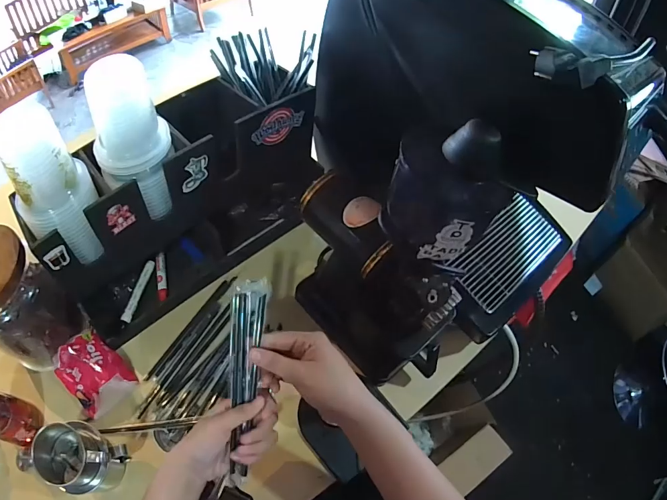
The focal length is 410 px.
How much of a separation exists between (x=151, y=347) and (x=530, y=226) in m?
0.645

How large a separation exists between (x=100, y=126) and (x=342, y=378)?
36.7cm

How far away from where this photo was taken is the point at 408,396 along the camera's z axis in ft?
1.887

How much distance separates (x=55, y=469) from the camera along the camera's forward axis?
0.351 metres

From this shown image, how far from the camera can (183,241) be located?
2.084 ft

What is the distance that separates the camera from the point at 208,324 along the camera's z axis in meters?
0.570

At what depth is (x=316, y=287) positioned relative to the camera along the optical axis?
1.981 feet

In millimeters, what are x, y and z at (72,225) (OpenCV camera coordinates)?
(-287, -38, 394)

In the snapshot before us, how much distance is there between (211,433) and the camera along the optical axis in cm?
35.8

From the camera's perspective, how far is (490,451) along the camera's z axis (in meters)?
1.195

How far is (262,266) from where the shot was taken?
2.110 feet

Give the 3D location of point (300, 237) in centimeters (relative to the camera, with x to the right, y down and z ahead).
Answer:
(-5.5, -2.1, 69.1)

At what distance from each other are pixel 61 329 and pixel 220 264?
0.259m

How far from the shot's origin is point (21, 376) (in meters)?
0.478

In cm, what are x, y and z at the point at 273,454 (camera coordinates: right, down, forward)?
(-7.6, 27.2, 49.9)
